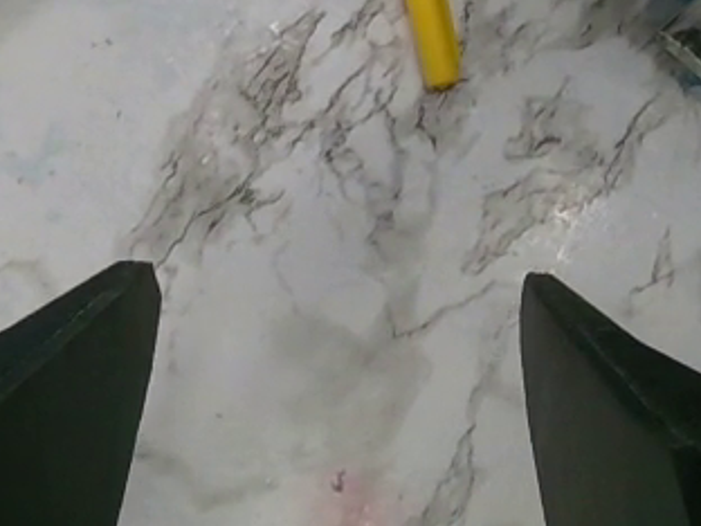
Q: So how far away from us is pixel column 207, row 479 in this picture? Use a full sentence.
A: Pixel column 207, row 479 appears at a camera distance of 288 millimeters.
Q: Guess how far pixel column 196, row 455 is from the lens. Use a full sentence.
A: Pixel column 196, row 455 appears at a camera distance of 288 millimeters.
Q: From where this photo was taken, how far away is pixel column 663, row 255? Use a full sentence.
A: Pixel column 663, row 255 lies at roughly 308 millimeters from the camera.
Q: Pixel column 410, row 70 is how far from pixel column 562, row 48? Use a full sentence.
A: The actual distance between pixel column 562, row 48 and pixel column 410, row 70 is close to 56 millimeters.
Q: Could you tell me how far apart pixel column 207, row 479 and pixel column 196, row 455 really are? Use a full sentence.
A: The actual distance between pixel column 207, row 479 and pixel column 196, row 455 is close to 9 millimeters.
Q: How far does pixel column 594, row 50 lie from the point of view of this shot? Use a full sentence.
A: From where the picture was taken, pixel column 594, row 50 is about 304 millimeters away.
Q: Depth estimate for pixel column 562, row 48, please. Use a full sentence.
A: The z-distance from the camera to pixel column 562, row 48 is 303 millimeters.
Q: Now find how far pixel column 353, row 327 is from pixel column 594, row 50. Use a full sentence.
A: The real-world distance between pixel column 594, row 50 and pixel column 353, row 327 is approximately 128 millimeters.
